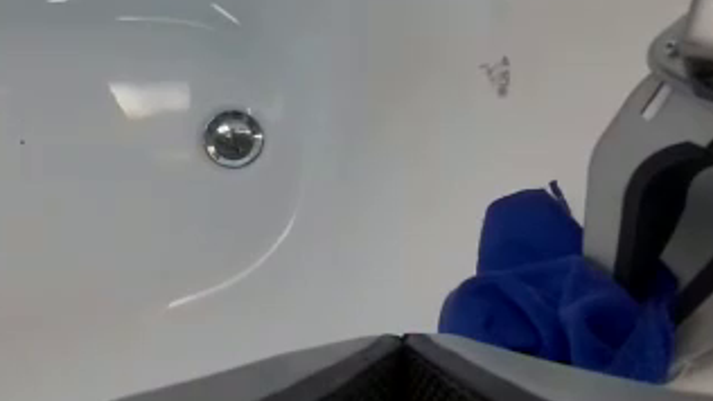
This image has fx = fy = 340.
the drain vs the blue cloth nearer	The blue cloth.
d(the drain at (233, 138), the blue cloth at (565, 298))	35.9cm.
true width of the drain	7.1cm.
